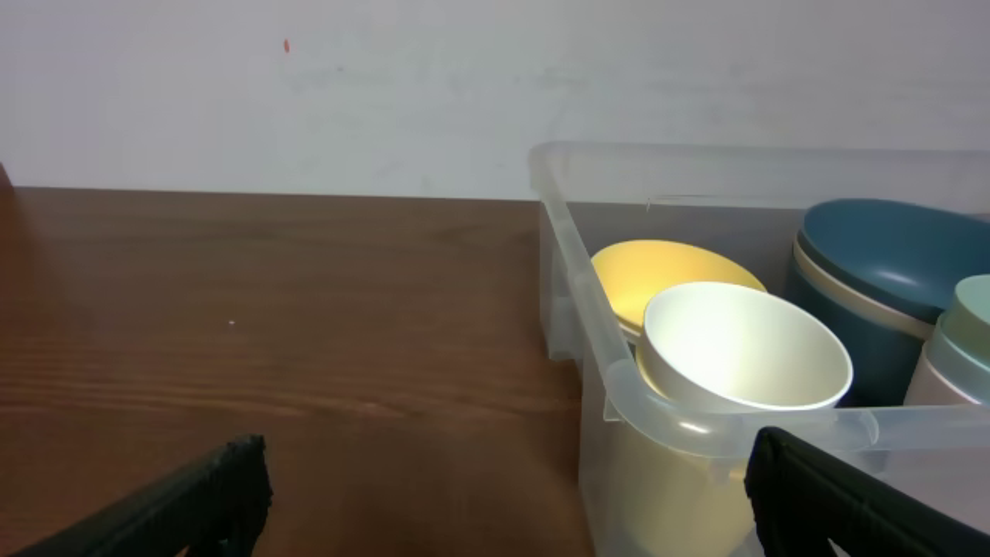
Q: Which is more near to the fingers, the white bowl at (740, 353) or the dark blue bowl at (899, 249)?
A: The closer one is the white bowl.
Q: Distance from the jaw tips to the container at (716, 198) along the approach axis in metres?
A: That'd be 0.316 m.
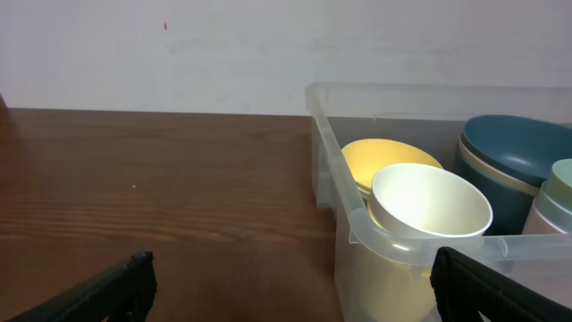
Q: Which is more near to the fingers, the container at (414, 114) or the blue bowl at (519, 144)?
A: The closer one is the container.
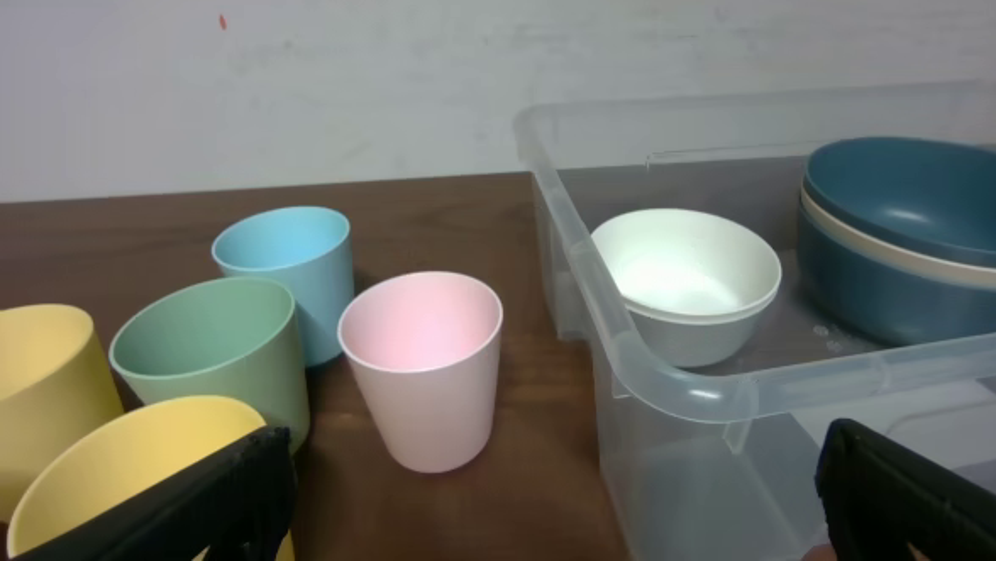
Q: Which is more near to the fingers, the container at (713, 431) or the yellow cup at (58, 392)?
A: The closer one is the container.
